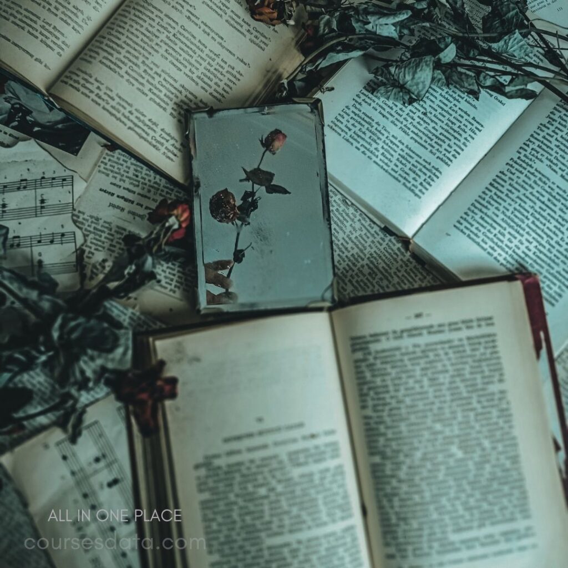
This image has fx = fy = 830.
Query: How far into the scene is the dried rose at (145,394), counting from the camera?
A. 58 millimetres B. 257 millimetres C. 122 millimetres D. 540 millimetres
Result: D
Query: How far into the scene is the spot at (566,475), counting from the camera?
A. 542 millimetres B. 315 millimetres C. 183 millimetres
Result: A
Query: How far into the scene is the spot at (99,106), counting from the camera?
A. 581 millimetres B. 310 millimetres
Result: A
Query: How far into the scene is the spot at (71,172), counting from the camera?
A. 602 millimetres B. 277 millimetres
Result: A
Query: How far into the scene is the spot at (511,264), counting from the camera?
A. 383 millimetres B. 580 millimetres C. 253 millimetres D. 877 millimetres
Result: B
